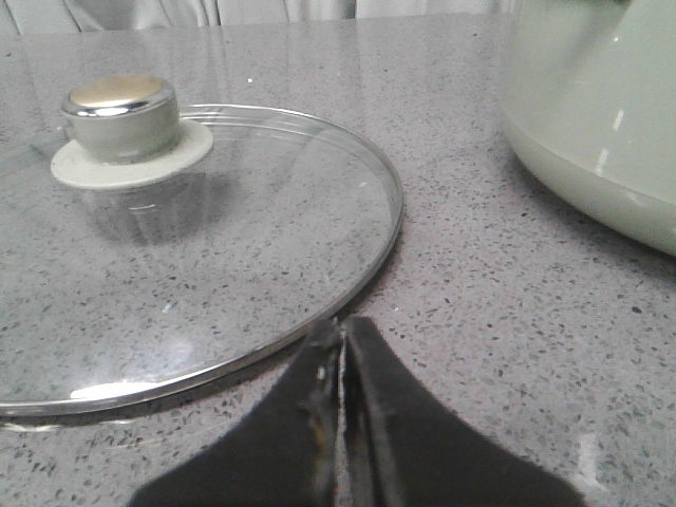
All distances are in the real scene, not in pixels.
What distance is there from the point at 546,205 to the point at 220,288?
0.16 metres

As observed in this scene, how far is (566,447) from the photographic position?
0.485ft

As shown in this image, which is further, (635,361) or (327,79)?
(327,79)

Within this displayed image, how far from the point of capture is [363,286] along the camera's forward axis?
20.9 cm

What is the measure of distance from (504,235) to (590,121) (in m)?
0.06

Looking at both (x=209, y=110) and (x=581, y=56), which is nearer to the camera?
(x=581, y=56)

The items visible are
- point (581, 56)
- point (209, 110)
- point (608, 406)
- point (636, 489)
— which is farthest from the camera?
point (209, 110)

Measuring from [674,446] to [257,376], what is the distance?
0.12 meters

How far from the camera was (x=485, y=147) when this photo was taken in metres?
0.31

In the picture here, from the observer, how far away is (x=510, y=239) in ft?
0.76

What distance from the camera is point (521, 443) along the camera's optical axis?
0.15 metres

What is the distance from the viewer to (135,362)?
18.0 cm

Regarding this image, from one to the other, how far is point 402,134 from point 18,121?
0.28 m

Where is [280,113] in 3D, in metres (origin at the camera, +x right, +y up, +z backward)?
(-0.041, 0.084, -0.369)

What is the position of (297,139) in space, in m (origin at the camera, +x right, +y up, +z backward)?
(-0.026, 0.059, -0.330)

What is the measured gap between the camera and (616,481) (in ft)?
0.46

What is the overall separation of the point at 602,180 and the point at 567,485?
16.2cm

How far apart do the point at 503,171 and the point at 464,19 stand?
1.159ft

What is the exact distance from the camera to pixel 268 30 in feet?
1.88

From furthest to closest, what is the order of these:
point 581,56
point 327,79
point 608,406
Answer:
1. point 327,79
2. point 581,56
3. point 608,406

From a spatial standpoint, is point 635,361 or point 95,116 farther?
point 95,116

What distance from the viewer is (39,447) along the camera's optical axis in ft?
0.51

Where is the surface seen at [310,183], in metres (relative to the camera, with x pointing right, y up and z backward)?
(-0.016, 0.027, -0.282)
